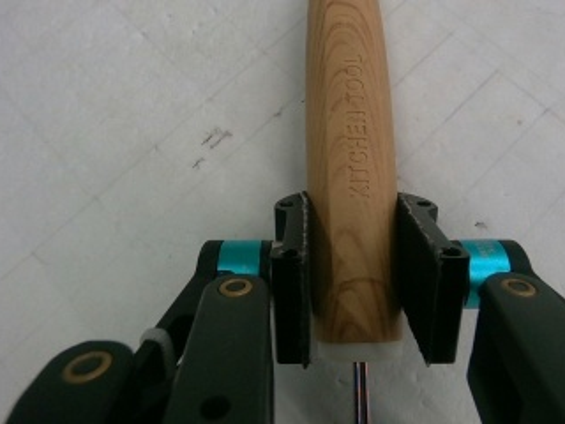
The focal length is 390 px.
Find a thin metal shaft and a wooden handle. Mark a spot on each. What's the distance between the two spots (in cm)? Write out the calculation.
Thin metal shaft: pixel (362, 377), depth ≈ 9.2 cm
Wooden handle: pixel (350, 121), depth ≈ 8.6 cm
Difference across the image ≈ 6.0 cm
Depth difference = 9.2 - 8.6 = 0.6 cm
Distance = √(difference across the image² + depth difference²) = √(6.0² + 0.6²) = 6.0 cm
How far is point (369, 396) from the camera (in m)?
0.100
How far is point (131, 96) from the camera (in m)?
0.125
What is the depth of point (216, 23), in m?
0.131
